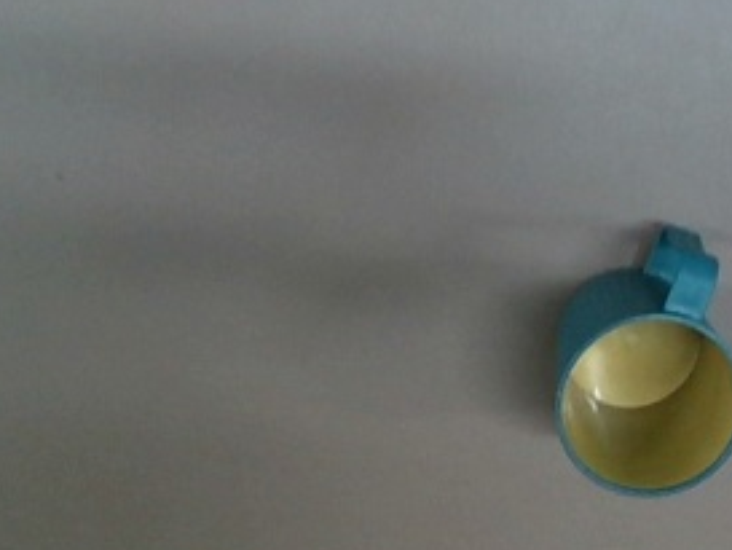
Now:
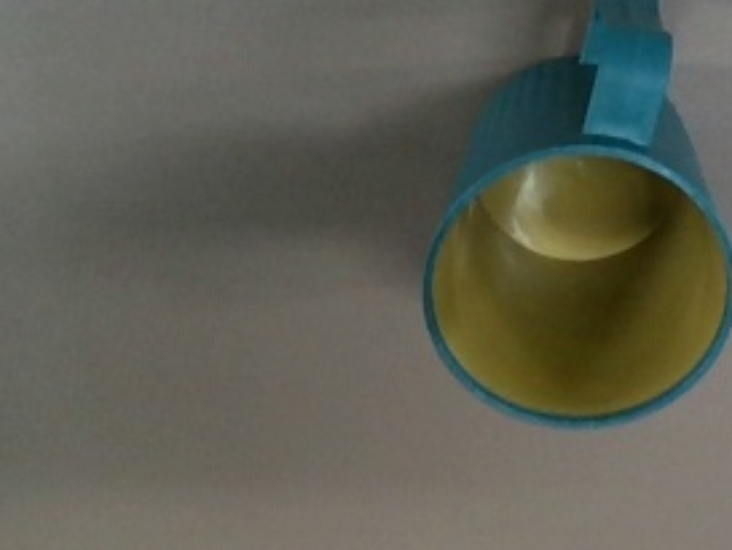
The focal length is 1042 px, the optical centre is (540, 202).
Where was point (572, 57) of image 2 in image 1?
[638, 269]
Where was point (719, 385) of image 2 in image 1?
[708, 507]
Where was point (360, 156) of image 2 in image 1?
[488, 319]
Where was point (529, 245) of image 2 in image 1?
[598, 396]
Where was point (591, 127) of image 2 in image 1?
[669, 304]
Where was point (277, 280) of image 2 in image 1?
[412, 400]
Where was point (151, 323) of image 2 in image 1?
[313, 424]
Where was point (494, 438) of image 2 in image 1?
[544, 536]
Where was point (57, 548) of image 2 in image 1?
out of view
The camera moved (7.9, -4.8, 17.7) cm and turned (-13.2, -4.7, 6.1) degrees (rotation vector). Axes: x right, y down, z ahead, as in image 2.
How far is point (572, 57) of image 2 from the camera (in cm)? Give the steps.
Match in image 1: (638, 269)
Lens distortion: small
Corrected for the turn = (638, 269) rotated by (13.2, 4.7, -6.1) degrees = (721, 11)
Shift in x = 721 - 572 = 149 px
Pixels from centre = 721 - 540 = 181 px
Depth = (focal length × move right - pixels from centre × move ahead) / shift = (1042 × 7.9 - 181 × 17.7) / 149 = (8231.8 - 3203.7) / 149 = 5028.1 / 149 = 33.7 cm
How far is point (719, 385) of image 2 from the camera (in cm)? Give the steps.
Match in image 1: (708, 507)
Lens distortion: small
Corrected for the turn = (708, 507) rotated by (13.2, 4.7, -6.1) degrees = (808, 239)
Shift in y = 239 - 385 = -146 px
Pixels from centre = 239 - 202 = 37 px
Depth = (focal length × move down - pixels from centre × move ahead) / shift = (1042 × (-4.8) - 37 × 17.7) / (-146) = (-5001.6 - 654.9) / (-146) = -5656.5 / (-146) = 38.7 cm
